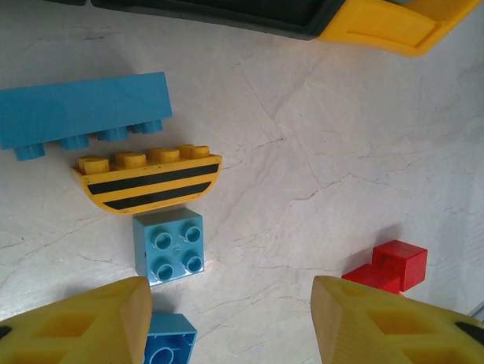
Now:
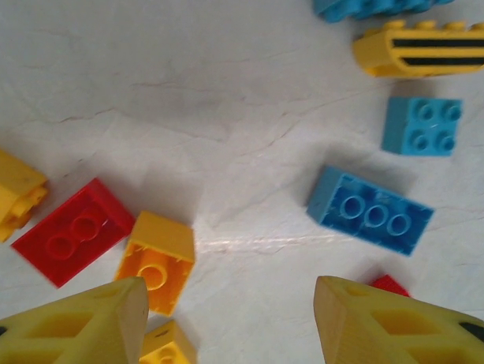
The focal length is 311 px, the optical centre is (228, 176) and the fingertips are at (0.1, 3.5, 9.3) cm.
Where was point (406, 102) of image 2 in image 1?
[143, 231]
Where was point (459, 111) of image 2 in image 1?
[199, 231]
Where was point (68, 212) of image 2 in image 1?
out of view
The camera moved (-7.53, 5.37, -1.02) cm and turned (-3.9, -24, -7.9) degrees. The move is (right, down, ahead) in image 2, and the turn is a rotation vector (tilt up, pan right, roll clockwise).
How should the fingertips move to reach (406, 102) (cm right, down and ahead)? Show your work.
Same point in image 1: (143, 231)
Lens distortion: small
With the camera's turn undone = (143, 231) rotated by (3.9, 24, 7.9) degrees = (270, 205)
Shift in x = 270 - 406 = -136 px
Pixels from centre = 270 - 228 = 42 px
Depth = (focal length * move right - pixels from centre * move ahead) / shift = (311 * (-7.53) - 42 * (-1.02)) / (-136) = (-2341.83 - (-42.84)) / (-136) = -2298.99 / (-136) = 16.9 cm
Right of the camera = (x - centre x) * depth / focal length = (406 - 228) * 16.9 / 311 = 9.7 cm
Down from the camera = (y - centre y) * depth / focal length = (102 - 176) * 16.9 / 311 = -4.0 cm
From the fingertips = (right, down, depth) - fingertips = (9.7, -4.0, 16.9) - (0.1, 3.5, 9.3) = (9.6, -7.5, 7.6) cm
Between the fingers? no
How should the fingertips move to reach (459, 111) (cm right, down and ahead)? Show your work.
Same point in image 1: (199, 231)
Lens distortion: small
With the camera's turn undone = (199, 231) rotated by (3.9, 24, 7.9) degrees = (326, 216)
Shift in x = 326 - 459 = -133 px
Pixels from centre = 326 - 228 = 98 px
Depth = (focal length * move right - pixels from centre * move ahead) / shift = (311 * (-7.53) - 98 * (-1.02)) / (-133) = (-2341.83 - (-99.96)) / (-133) = -2241.87 / (-133) = 16.9 cm
Right of the camera ≈ 12.8 cm
Down from the camera ≈ -3.5 cm
From the fingertips = (right, down, depth) - fingertips = (12.8, -3.5, 16.9) - (0.1, 3.5, 9.3) = (12.7, -7.0, 7.6) cm
Between the fingers? no
